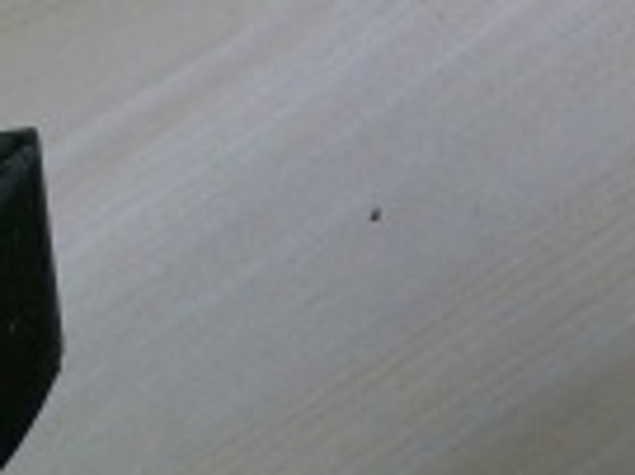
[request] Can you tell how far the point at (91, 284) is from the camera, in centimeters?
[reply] around 20.2 cm
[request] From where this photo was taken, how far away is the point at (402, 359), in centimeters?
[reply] around 18.3 cm
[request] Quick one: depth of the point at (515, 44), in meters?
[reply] around 0.192 m
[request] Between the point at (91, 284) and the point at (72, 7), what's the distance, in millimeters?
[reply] around 60 mm
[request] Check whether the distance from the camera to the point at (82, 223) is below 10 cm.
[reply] nope
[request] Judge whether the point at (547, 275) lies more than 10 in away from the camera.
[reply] nope
